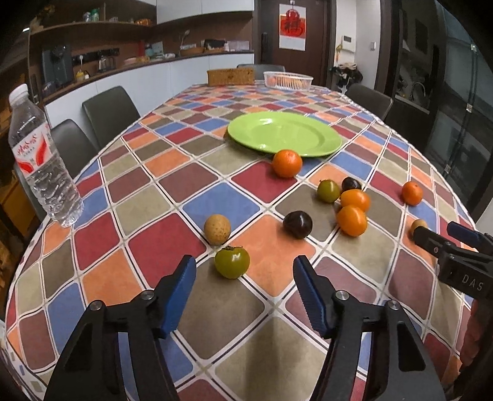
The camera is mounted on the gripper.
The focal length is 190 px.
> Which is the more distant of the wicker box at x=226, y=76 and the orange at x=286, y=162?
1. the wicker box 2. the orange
1.
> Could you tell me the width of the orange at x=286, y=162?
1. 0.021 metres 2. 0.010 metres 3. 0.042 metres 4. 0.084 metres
3.
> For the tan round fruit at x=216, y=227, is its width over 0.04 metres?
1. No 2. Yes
1.
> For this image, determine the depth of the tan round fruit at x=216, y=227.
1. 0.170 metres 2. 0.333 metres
1.
